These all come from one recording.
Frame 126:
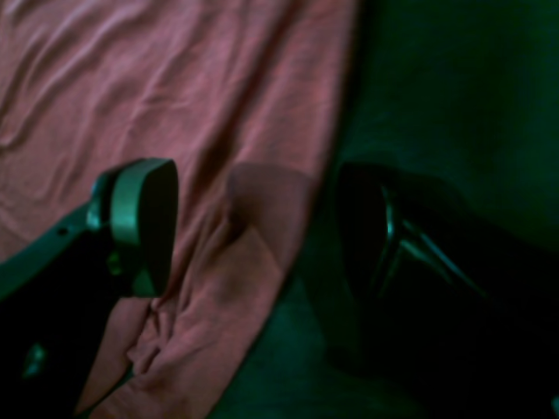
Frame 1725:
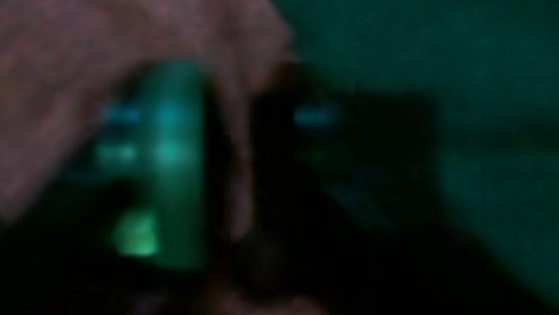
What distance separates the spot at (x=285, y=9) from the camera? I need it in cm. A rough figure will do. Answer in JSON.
{"estimate_cm": 11}
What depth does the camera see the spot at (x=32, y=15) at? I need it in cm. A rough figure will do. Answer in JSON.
{"estimate_cm": 10}
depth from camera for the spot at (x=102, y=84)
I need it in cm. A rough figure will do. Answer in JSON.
{"estimate_cm": 10}
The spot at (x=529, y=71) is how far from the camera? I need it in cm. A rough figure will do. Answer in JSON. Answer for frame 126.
{"estimate_cm": 8}
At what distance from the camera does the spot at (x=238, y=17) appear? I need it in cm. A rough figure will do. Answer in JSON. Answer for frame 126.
{"estimate_cm": 13}
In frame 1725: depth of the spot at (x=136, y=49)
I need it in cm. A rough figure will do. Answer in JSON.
{"estimate_cm": 10}
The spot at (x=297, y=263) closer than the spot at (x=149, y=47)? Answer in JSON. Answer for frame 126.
{"estimate": true}
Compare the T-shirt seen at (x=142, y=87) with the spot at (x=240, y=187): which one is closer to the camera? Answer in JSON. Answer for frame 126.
{"estimate": "spot at (x=240, y=187)"}
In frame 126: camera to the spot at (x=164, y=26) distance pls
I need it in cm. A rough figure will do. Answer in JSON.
{"estimate_cm": 16}
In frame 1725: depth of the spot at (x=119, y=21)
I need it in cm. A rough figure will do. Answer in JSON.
{"estimate_cm": 10}
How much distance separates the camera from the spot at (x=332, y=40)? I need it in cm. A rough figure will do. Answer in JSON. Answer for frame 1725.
{"estimate_cm": 11}
